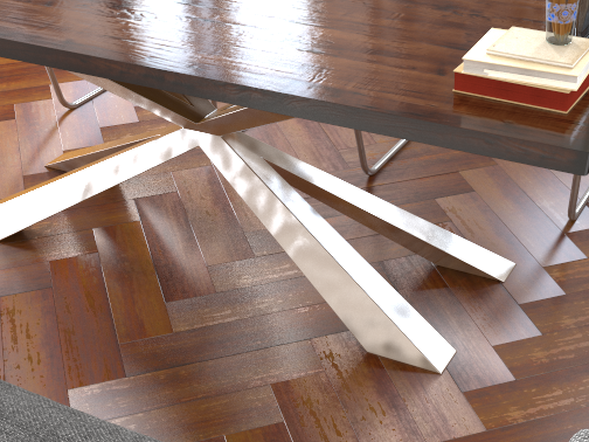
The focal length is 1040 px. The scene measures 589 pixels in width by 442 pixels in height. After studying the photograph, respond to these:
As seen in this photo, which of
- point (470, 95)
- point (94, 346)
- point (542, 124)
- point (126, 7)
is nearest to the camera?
point (542, 124)

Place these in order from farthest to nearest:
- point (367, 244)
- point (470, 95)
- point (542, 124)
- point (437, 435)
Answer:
1. point (367, 244)
2. point (437, 435)
3. point (470, 95)
4. point (542, 124)

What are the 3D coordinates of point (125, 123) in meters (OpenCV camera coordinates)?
(-0.58, -0.33, 3.61)

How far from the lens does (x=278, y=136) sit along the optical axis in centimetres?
347

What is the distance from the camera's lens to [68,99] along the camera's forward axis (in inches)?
150

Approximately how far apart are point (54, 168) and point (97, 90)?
58 centimetres

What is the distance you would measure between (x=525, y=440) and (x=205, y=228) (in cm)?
119

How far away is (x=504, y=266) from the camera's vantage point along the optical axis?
107 inches

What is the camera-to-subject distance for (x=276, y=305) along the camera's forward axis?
103 inches

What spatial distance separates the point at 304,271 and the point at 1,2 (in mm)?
925

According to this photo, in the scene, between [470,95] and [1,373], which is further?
[1,373]

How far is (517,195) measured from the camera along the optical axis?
305 centimetres

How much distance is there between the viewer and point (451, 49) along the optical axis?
205 centimetres

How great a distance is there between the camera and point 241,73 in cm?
199

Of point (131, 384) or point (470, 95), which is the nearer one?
point (470, 95)

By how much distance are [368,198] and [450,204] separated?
42cm

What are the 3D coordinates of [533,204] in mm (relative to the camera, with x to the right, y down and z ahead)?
(699, -50, 3003)

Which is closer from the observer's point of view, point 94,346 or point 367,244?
point 94,346

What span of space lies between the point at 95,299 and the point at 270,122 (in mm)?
668

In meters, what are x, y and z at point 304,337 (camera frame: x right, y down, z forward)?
(0.02, 0.28, 2.51)

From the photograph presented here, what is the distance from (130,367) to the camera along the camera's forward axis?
8.01ft

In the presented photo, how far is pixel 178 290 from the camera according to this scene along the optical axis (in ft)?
8.89

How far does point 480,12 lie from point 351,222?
0.90 m
